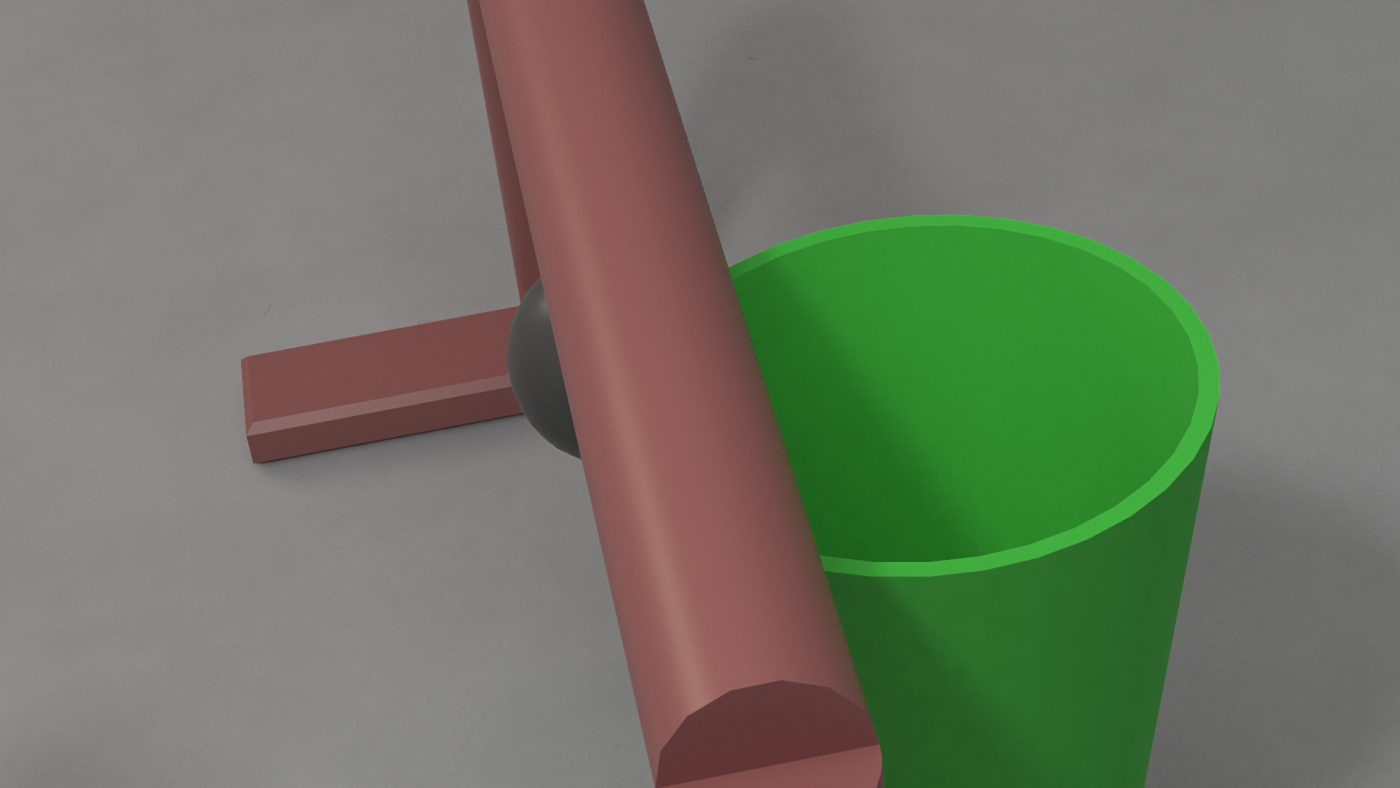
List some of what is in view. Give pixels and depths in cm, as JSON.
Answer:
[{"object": "cup", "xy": [985, 450], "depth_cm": 48.1}]

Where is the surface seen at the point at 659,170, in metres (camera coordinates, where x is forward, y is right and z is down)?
(0.429, -0.006, -0.033)

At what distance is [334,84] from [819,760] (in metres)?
0.486

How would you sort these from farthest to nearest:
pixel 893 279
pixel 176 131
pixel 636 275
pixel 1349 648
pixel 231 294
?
1. pixel 176 131
2. pixel 231 294
3. pixel 1349 648
4. pixel 893 279
5. pixel 636 275

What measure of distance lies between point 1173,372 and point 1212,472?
0.195 metres

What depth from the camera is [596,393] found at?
393mm

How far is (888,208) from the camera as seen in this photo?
2.377 ft

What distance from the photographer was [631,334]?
0.395 metres

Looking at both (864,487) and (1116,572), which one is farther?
(864,487)

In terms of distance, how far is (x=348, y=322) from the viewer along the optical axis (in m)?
0.710

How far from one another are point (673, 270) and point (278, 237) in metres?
0.353

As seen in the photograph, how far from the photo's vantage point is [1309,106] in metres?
0.741

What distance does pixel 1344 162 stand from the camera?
71.9 cm

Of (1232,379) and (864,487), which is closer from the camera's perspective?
(864,487)

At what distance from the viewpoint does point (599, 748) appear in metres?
0.584

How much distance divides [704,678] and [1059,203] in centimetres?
39.5

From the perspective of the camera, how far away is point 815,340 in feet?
1.542

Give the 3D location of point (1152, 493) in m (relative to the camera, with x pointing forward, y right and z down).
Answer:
(0.406, 0.063, 0.014)
